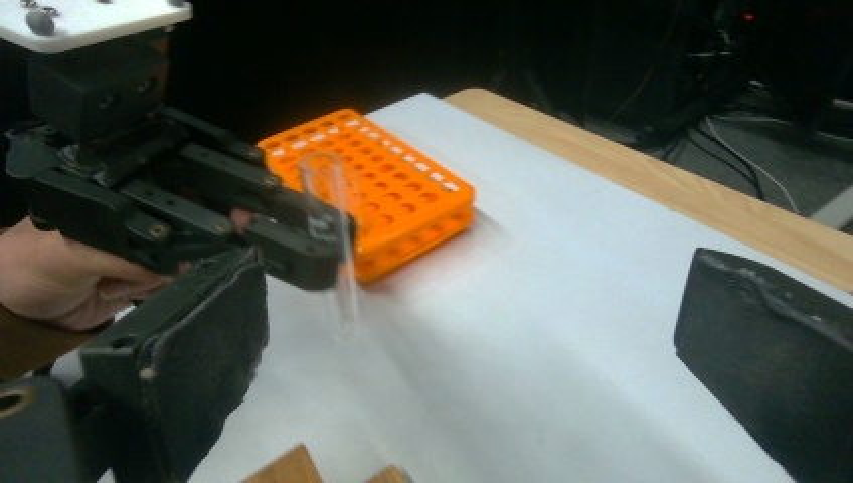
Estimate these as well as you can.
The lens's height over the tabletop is 10 inches.
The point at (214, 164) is 7 inches above the tabletop.
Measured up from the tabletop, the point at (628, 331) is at 0 inches.
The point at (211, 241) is 6 inches above the tabletop.
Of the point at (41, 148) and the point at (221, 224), the point at (41, 148) is higher.
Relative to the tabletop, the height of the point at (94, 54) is 9 inches.
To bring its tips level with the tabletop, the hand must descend 7 inches.
